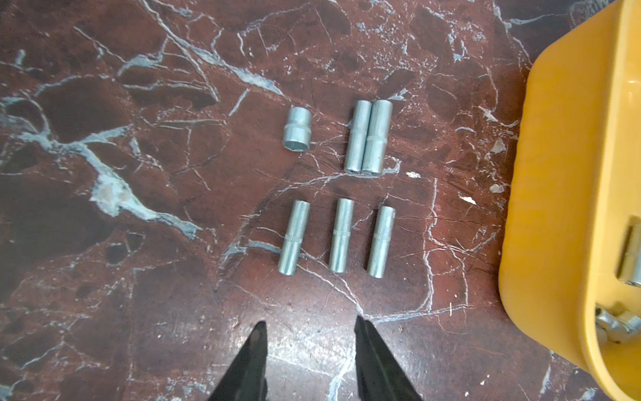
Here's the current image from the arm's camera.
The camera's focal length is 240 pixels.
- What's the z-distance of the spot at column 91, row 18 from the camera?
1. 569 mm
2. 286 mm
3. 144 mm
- 3
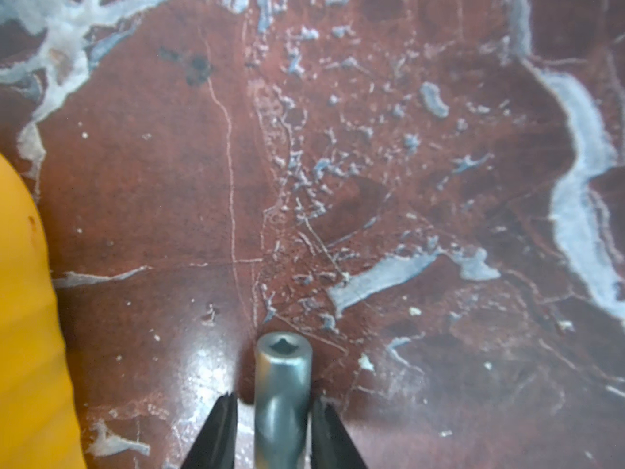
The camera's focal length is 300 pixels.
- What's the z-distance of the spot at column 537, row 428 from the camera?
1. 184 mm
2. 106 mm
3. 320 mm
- 2
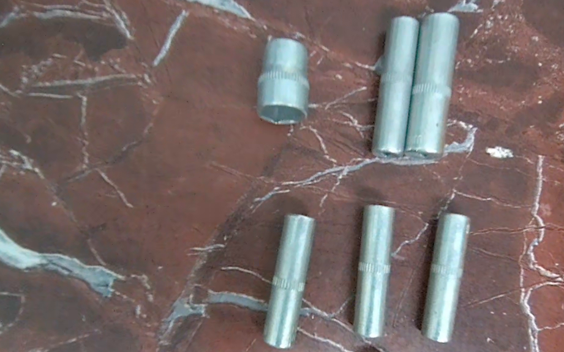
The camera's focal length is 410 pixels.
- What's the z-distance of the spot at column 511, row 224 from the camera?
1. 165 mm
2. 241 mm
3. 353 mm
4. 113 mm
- 1
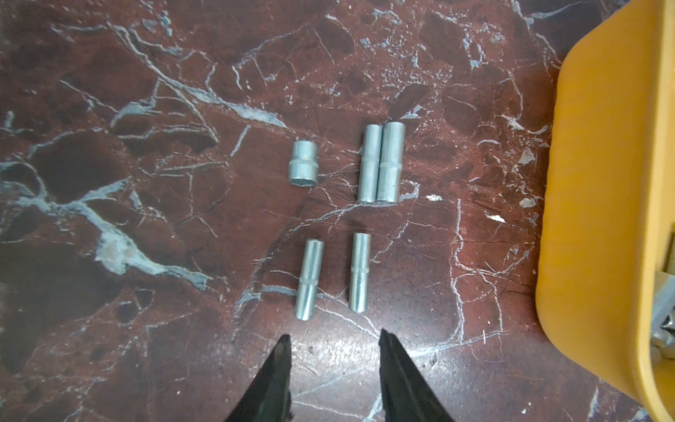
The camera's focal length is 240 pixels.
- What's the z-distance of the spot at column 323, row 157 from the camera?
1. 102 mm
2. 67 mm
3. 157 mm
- 3
